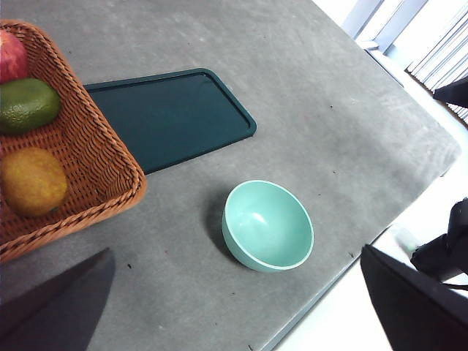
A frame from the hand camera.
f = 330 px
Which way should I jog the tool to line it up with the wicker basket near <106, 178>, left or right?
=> Confirmed: left.
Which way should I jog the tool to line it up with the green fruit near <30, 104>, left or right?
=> Confirmed: left.
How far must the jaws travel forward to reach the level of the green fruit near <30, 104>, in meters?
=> About 0.258 meters.
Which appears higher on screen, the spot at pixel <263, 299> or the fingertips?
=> The fingertips are higher in the shot.
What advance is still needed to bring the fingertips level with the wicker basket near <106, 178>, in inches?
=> About 9.6 inches, forward only.
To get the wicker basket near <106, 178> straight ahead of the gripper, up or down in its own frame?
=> It's down in the gripper's frame.
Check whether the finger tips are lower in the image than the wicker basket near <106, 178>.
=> Yes.
